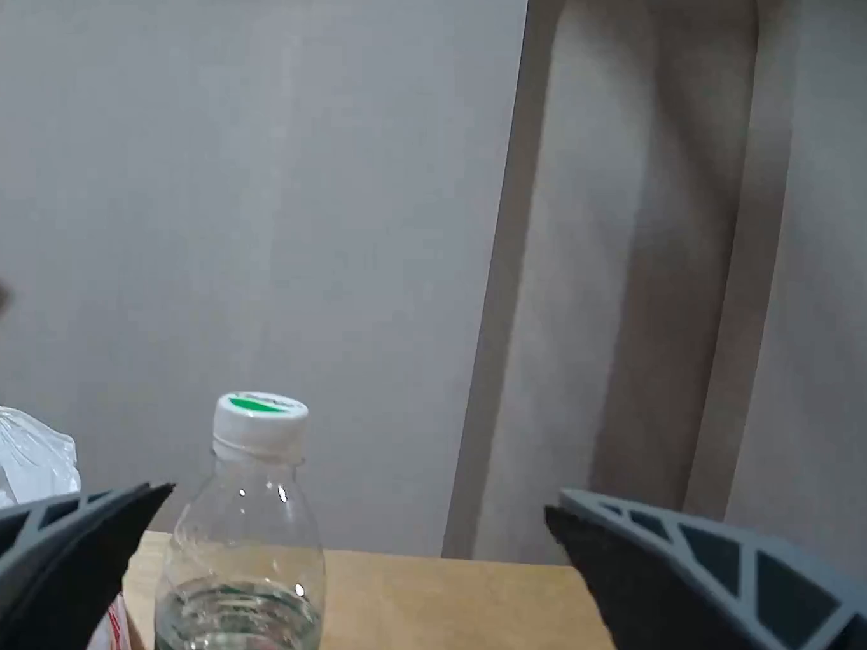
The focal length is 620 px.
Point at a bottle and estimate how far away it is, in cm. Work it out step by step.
Position in the image: (240, 585)
Endpoints: (155, 624), (318, 641)
Size in pixels = sqrt((318 - 155)^2 + (641 - 624)^2) = 164 px
Physical size: about 5.7 cm
Depth = focal length * physical size / size in pixels = 620 * 5.7 / 164 = 21.5 cm
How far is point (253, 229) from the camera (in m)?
1.559
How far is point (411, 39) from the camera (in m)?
1.373
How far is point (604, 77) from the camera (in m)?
1.639
